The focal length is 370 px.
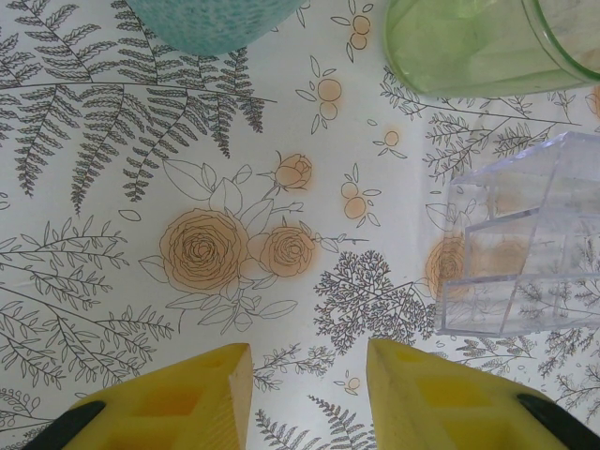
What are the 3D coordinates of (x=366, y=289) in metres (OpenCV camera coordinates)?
(0.035, 0.036, 0.205)

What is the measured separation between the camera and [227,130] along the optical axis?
0.550 feet

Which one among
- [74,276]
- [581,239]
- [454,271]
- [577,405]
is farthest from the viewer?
[577,405]

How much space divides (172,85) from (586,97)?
26.1 cm

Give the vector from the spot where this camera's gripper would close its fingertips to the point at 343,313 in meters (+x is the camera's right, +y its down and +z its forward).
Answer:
(0.020, 0.014, 0.108)

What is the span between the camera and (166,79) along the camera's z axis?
15.6cm

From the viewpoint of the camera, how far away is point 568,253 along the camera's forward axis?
0.26 metres

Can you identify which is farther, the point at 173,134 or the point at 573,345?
the point at 573,345

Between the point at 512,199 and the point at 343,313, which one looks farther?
the point at 512,199

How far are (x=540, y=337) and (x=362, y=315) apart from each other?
0.491 feet

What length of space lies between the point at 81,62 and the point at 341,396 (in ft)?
0.68

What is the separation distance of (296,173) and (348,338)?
9.7 centimetres

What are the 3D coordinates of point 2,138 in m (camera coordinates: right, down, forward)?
(-0.116, -0.034, 0.140)

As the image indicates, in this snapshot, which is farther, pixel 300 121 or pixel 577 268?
pixel 577 268

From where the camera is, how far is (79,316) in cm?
15.8

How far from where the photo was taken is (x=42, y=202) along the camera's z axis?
14.7 centimetres

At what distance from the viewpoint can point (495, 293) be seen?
23.6cm

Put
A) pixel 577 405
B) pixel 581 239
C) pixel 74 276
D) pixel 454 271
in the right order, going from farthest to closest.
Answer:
pixel 577 405, pixel 581 239, pixel 454 271, pixel 74 276

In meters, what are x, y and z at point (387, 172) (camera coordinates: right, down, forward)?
(0.046, -0.029, 0.199)

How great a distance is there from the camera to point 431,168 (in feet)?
0.68

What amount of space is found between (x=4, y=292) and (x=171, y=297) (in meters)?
0.07

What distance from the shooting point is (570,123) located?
24.0 centimetres

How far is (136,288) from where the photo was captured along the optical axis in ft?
0.54

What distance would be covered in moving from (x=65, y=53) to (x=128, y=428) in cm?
14.7

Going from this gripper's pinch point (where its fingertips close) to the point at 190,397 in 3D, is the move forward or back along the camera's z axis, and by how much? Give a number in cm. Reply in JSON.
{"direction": "back", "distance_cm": 2.2}

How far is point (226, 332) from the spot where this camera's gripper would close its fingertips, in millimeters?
98

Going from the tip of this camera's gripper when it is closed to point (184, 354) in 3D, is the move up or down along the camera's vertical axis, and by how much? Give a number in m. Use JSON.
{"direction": "down", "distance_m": 0.028}
